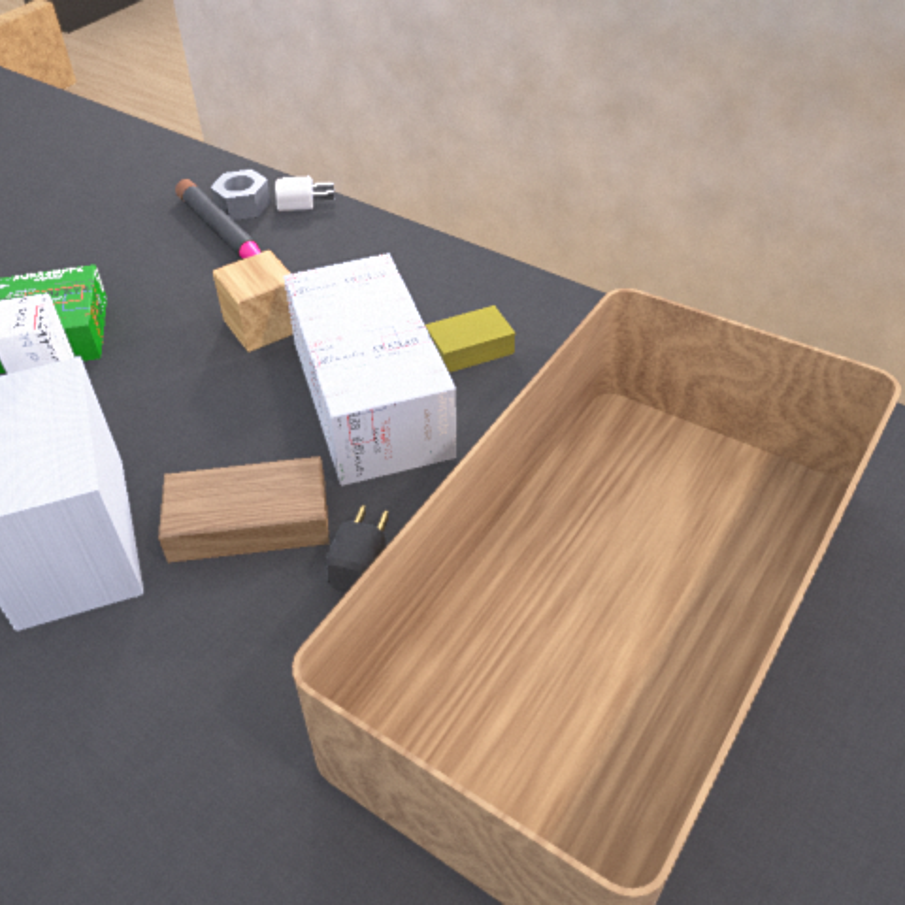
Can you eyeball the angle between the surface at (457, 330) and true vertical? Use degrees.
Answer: 90 deg
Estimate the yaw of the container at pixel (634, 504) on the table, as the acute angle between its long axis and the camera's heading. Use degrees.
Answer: 33 deg
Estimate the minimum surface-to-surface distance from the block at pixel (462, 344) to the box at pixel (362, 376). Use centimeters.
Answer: 1.3 centimeters
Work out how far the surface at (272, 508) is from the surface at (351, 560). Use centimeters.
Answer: 5.8 centimeters
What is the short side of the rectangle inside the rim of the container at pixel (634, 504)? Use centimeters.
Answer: 14.4 centimeters
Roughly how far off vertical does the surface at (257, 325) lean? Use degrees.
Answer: 0 deg
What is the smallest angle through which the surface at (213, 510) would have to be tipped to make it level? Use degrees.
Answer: 0 deg
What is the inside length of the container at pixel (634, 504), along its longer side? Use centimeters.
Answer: 28.4 centimeters
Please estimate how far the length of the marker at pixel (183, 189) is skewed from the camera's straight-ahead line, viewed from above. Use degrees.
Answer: 36 deg
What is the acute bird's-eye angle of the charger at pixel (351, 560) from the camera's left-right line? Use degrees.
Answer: 75 deg
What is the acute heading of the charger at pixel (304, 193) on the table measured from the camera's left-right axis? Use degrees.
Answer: 5 deg
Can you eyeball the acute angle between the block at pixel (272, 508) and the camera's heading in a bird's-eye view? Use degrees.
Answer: 82 deg
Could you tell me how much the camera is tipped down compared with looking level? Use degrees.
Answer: 46 deg
